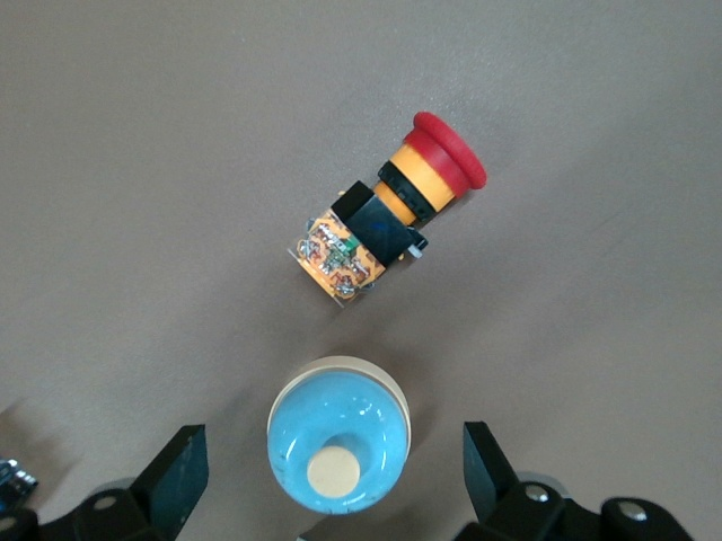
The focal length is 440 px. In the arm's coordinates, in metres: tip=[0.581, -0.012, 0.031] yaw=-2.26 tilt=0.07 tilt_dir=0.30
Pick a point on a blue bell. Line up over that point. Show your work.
Blue bell: pixel (339, 434)
Going straight down, the gripper lands at: (336, 423)
Error right in the image ≈ 0.001 m
Error up in the image ≈ -0.004 m
Image right, in the arm's axes = (cos(yaw), sin(yaw)) = (cos(-2.26), sin(-2.26)) = (-0.636, -0.772)
Image up, in the arm's axes = (-sin(yaw), cos(yaw)) = (0.772, -0.636)
Move = error right × image right + error up × image up = 0.001 × (-0.636, -0.772) + (-0.004) × (0.772, -0.636) = (-0.004, 0.002) m
Target = tip + move = (0.581, -0.012) + (-0.004, 0.002) = (0.577, -0.010) m
Length of the move = √((-0.004)² + 0.002²) = 0.004 m
Lined up already (within 0.02 m)? 0.004 < 0.02, so yes
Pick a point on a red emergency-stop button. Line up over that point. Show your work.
Red emergency-stop button: pixel (389, 209)
Going straight down, the gripper lands at: (336, 423)
Error right in the image ≈ 0.021 m
Error up in the image ≈ 0.082 m
Image right, in the arm's axes = (cos(yaw), sin(yaw)) = (cos(-2.26), sin(-2.26)) = (-0.636, -0.772)
Image up, in the arm's axes = (-sin(yaw), cos(yaw)) = (0.772, -0.636)
Move = error right × image right + error up × image up = 0.021 × (-0.636, -0.772) + 0.082 × (0.772, -0.636) = (0.050, -0.068) m
Target = tip + move = (0.581, -0.012) + (0.050, -0.068) = (0.631, -0.080) m
Length of the move = √(0.050² + (-0.068)²) = 0.084 m
Lined up already (within 0.02 m)? 0.084 ≥ 0.02, so no
